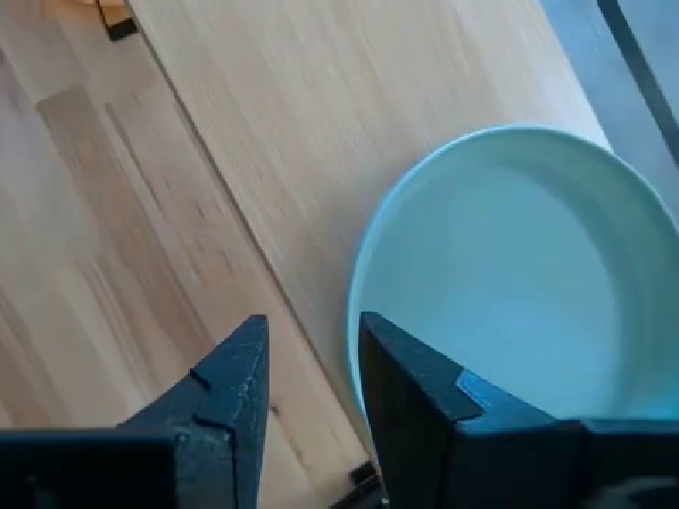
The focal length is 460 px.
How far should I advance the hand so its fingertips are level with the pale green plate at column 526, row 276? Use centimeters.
Approximately 11.7 cm
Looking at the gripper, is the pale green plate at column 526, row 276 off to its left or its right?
Right
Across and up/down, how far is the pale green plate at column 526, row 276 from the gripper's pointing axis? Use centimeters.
11.8 cm to the right, 3.6 cm down
